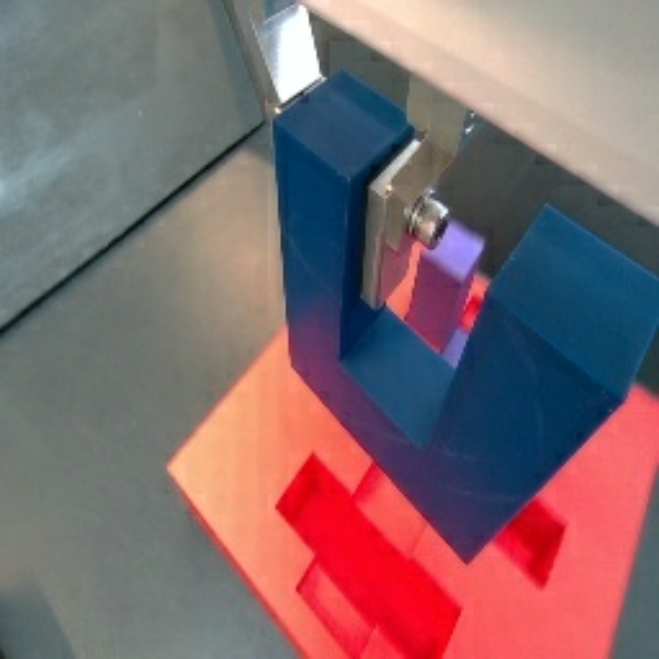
does the point at <52, 153> exceed 17 centimetres in distance from the camera
Write 1 for yes and 0 for no. 1
depth from camera for the point at <106, 204>
[cm] Leave out the unit. 39.9
What is the depth value of the point at <204, 462>? [cm] Leave out the unit. 24.4
Let me know the depth of the point at <114, 114>. [cm] Leave out the unit. 40.7
What's the distance from my viewpoint to the point at <559, 150>? [cm] Leave out the unit. 6.4
